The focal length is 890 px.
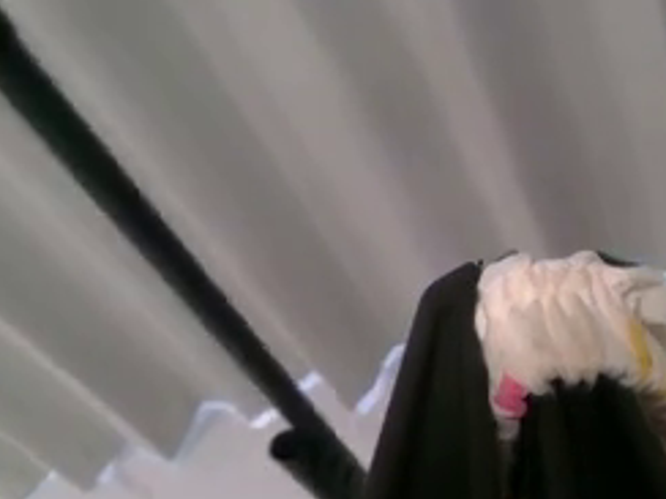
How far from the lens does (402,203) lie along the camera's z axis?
1.27 m

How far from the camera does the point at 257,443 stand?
1.54 metres

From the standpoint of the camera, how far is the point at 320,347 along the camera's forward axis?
144.7 cm

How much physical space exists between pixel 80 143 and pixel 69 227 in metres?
0.90

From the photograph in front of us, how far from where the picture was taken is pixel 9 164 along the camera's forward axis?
121.5 centimetres

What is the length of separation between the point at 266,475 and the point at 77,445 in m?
0.37

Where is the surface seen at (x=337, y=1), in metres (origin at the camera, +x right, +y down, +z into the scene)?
(0.008, -0.282, 1.040)

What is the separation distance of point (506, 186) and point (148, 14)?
1.700 feet

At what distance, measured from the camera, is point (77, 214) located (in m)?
1.27

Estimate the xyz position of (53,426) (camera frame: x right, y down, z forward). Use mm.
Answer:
(-485, 315, 1577)

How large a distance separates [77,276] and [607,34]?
32.99 inches

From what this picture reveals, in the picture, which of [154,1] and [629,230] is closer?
[154,1]

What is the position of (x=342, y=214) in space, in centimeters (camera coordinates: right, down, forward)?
(1.7, -4.8, 129.8)

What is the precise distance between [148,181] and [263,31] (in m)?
0.28

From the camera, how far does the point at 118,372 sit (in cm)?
151.2

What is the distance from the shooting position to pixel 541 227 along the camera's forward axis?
1.28 meters

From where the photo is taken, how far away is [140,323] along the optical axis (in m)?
1.45

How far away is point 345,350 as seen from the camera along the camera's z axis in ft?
4.83

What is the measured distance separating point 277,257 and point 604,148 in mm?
500
